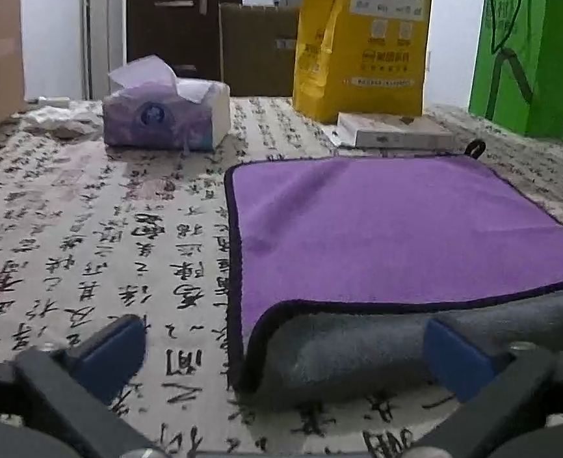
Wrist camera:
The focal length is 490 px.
What's the distance from my viewpoint to the surface at (177, 259)? Answer in a sentence. Answer: The camera is 0.316 m from the surface at (177, 259).
farther from camera: the surface at (211, 155) than the surface at (19, 218)? Answer: Yes.
What's the camera's distance to the surface at (212, 299)? Answer in a sentence. Answer: The camera is 0.276 m from the surface at (212, 299).
Which one is less deep in the scene, the surface at (374, 22) or the surface at (471, 233)? Answer in a sentence. Answer: The surface at (471, 233) is closer to the camera.
Checking: how far is the surface at (455, 218) from my camera right now? Answer in a sentence. Answer: That's 0.380 m.
how far is it the surface at (177, 259) to the surface at (211, 155)
Tell me briefly. Answer: About 0.225 m apart.
